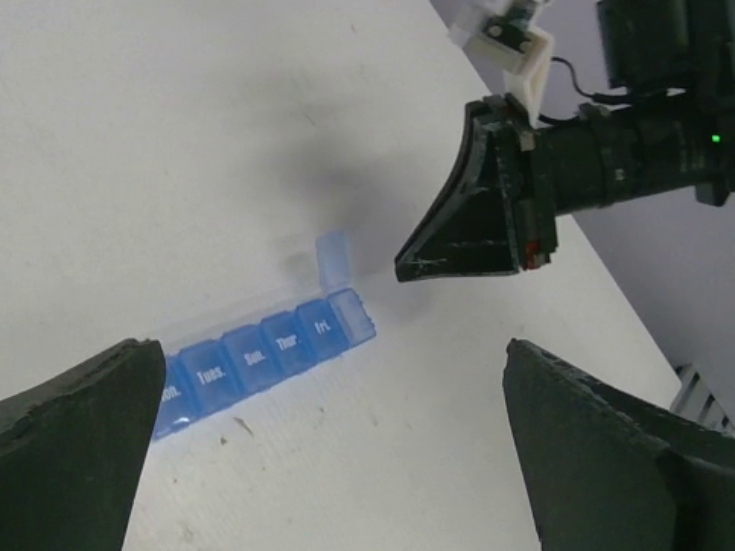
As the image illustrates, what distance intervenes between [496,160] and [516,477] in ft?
0.836

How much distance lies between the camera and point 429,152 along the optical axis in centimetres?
57.9

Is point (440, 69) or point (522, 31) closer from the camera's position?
point (522, 31)

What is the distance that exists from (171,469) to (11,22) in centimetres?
30.0

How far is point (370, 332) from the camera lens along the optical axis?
410 millimetres

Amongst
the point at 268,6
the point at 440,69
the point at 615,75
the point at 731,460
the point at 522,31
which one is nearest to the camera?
the point at 731,460

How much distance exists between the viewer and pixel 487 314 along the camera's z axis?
52.8cm

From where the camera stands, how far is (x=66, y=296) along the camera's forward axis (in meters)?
0.317

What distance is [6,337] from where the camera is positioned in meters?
0.291

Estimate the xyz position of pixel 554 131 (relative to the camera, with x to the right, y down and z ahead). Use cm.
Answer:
(11.0, -8.5, 35.8)

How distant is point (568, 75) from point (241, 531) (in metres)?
0.587

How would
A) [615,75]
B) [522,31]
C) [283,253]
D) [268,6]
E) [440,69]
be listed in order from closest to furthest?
1. [522,31]
2. [615,75]
3. [283,253]
4. [268,6]
5. [440,69]

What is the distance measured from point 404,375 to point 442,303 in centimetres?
8.3

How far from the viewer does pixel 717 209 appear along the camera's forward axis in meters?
0.642

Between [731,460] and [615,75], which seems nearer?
[731,460]

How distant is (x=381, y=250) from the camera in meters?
0.482

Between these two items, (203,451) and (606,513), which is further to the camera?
(203,451)

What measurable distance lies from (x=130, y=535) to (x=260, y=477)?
0.079 metres

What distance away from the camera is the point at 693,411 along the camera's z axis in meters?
0.673

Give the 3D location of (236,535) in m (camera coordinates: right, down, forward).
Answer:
(-0.072, 0.142, 0.320)

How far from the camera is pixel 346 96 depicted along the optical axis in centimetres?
53.9

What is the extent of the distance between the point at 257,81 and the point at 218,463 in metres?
0.303

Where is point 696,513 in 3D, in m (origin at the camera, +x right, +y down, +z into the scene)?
(0.038, 0.028, 0.071)
